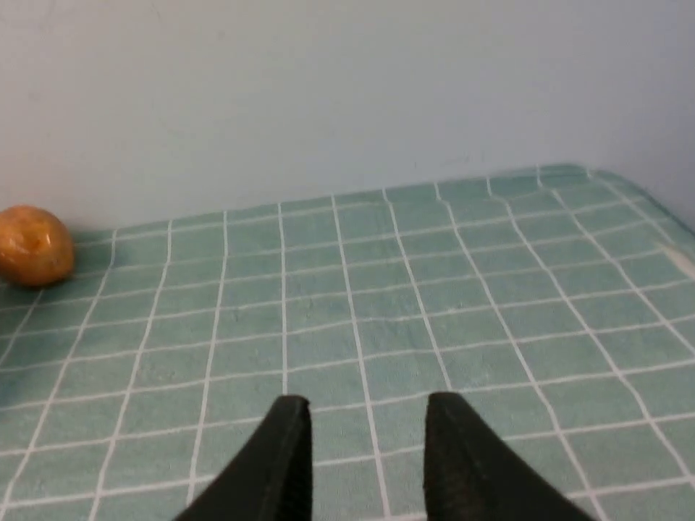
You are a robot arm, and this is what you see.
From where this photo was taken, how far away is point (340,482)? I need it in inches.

Around 12.9 inches.

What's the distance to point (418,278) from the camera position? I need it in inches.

Around 19.0 inches.

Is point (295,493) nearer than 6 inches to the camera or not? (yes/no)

Yes.

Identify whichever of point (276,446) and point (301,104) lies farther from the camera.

Point (301,104).

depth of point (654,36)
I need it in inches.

Around 21.2 inches.

